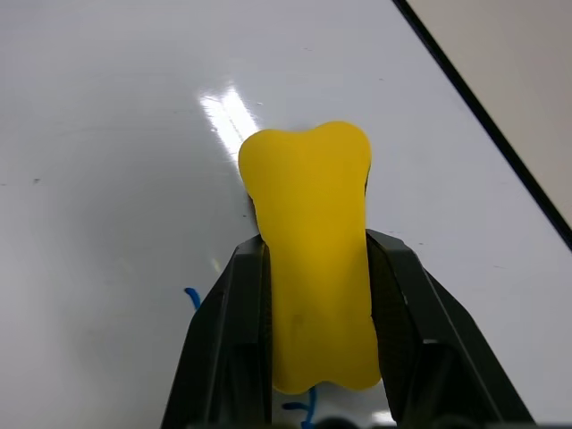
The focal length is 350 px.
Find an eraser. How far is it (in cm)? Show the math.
Position in the image: (313, 260)
Endpoints: (302, 132), (320, 382)
Apparent size = √((320 - 302)² + (382 - 132)²) = 251 px
Physical size ≈ 6.5 cm
Depth = focal length · physical size / apparent size = 350 · 6.5 / 251 = 9.1 cm
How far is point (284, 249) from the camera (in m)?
0.09
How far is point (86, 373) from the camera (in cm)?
10.8
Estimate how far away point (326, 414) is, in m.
0.11
